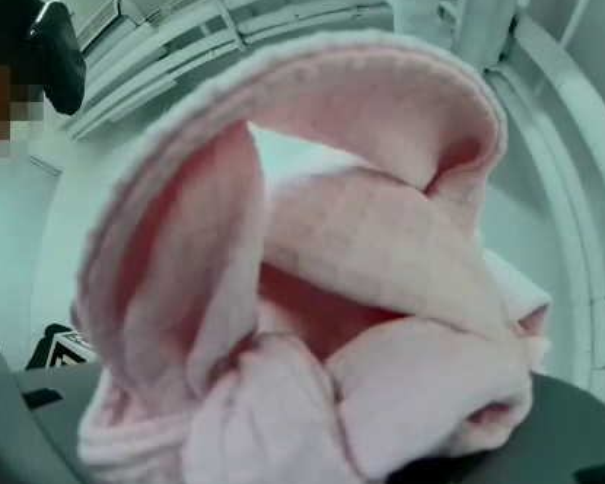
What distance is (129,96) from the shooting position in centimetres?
123.6

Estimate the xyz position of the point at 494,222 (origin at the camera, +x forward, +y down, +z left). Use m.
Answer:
(0.675, -0.062, -0.724)

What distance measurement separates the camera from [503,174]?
27.18 inches

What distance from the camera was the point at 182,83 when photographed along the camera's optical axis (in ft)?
4.785

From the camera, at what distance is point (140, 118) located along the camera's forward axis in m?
1.615

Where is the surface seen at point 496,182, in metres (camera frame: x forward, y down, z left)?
(0.695, -0.223, -0.777)

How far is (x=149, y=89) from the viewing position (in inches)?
47.64

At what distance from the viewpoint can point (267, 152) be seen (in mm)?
1031

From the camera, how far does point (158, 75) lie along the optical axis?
3.668 feet

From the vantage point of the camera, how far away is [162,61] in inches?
40.43

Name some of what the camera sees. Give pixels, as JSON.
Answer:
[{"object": "pink cloth", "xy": [299, 349]}]
